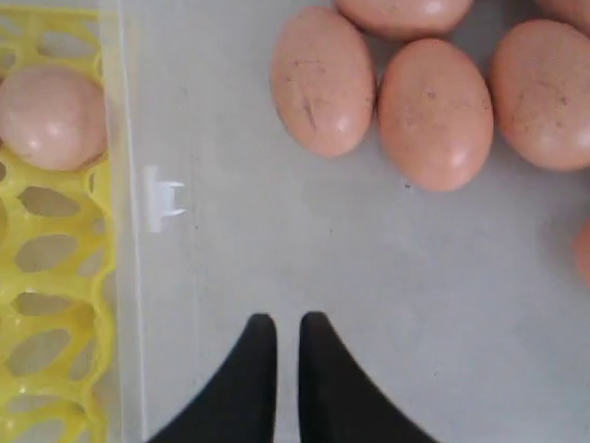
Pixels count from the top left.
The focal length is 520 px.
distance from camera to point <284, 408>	25.6 centimetres
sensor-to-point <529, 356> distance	23.6 centimetres
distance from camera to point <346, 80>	19.7 centimetres
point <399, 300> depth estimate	24.5 centimetres
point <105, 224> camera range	23.4 centimetres
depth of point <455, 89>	18.9 centimetres
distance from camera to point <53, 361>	24.6 centimetres
